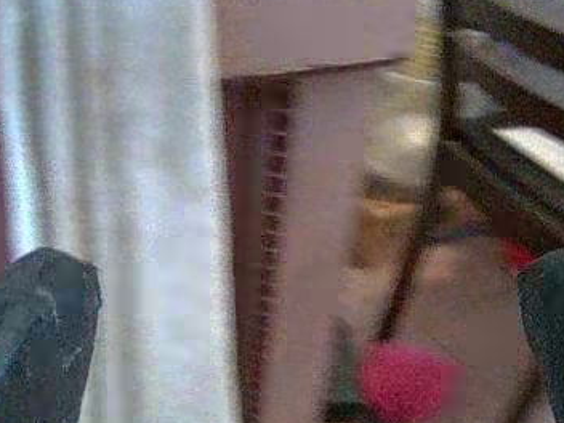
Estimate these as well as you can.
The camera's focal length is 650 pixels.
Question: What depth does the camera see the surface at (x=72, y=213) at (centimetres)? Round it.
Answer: 39 centimetres

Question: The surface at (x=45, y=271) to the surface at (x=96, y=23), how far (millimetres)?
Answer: 287 millimetres

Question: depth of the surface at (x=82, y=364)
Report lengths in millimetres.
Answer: 90 millimetres

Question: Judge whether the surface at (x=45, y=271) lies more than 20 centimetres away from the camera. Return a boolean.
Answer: false

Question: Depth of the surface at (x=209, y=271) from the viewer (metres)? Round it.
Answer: 0.44 metres

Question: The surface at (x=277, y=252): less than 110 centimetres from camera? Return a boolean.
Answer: true

